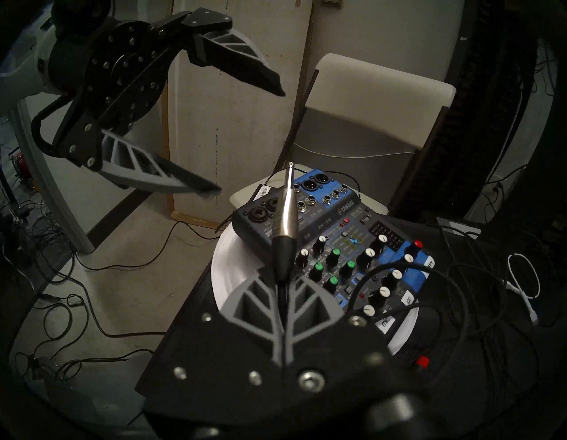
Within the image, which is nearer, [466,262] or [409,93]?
[466,262]

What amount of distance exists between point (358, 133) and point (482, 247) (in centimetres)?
85.0

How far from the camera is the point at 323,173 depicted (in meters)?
0.292

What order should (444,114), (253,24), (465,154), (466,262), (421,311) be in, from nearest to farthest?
1. (421,311)
2. (466,262)
3. (444,114)
4. (253,24)
5. (465,154)

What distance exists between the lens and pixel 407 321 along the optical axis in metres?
0.218

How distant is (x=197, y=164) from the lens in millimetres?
1073

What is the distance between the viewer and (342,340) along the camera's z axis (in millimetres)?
65

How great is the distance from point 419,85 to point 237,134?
725mm

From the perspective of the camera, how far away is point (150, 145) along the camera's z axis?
1.207m

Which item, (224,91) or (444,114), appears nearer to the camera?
(444,114)

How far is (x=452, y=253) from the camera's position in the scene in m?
0.290

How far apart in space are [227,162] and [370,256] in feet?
3.116

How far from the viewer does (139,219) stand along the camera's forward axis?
3.811 feet

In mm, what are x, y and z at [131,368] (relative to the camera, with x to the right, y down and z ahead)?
(-510, 527, 609)

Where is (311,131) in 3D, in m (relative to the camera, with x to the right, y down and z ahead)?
(0.157, -0.421, 1.067)

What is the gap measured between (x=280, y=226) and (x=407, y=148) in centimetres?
115.0

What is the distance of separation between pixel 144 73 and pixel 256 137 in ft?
2.773

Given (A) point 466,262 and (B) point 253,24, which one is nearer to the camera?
(A) point 466,262

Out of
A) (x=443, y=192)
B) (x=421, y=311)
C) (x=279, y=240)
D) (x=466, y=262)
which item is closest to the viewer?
(x=279, y=240)

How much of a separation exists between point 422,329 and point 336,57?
838 mm

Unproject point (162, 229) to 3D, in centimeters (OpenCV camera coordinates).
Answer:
(-64.4, 7.8, 113.1)

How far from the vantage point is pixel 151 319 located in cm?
78.5

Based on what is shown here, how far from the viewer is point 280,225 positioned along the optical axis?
123mm
